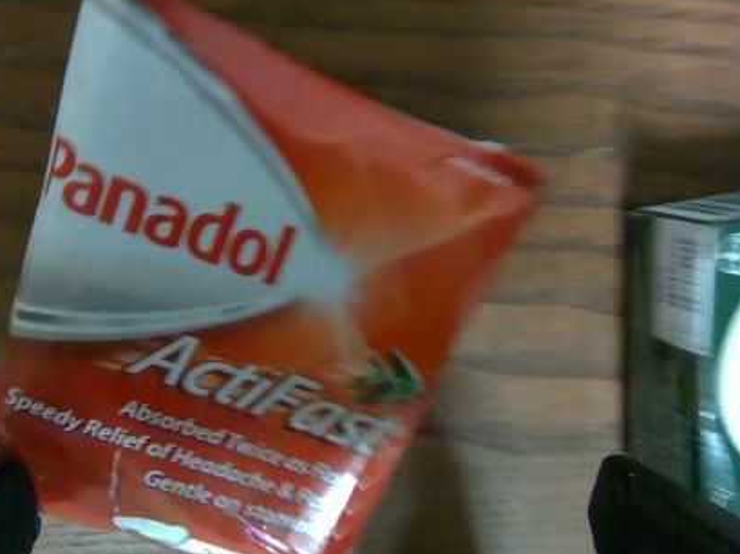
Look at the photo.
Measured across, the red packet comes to 7 cm.
